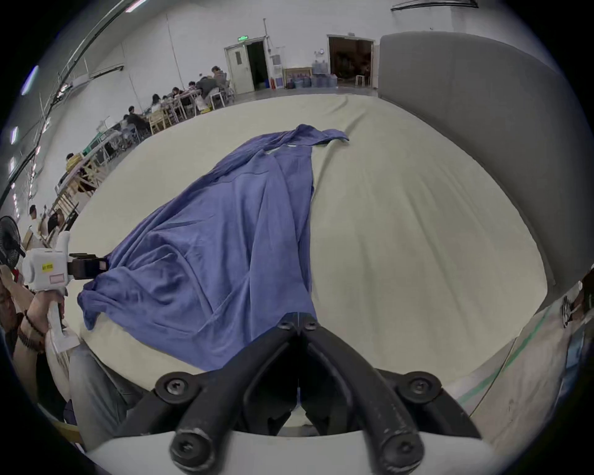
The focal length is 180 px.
Operator: Out of the spot at pixel (187, 297) and the spot at pixel (339, 86), which is closer in?
Robot: The spot at pixel (187, 297).
Operator: Identify whichever of the spot at pixel (265, 159) and the spot at pixel (199, 154) lies farther from the camera.
Robot: The spot at pixel (199, 154).
Operator: Quick one: depth of the spot at pixel (194, 212) (inches)?
Robot: ~11.7 in.
Operator: How far does the camera sit from the spot at pixel (180, 300) (inches)?
Robot: ~7.9 in.
Operator: Can you tell how far the spot at pixel (344, 296) is from the camera (inches)?
Robot: ~7.5 in.
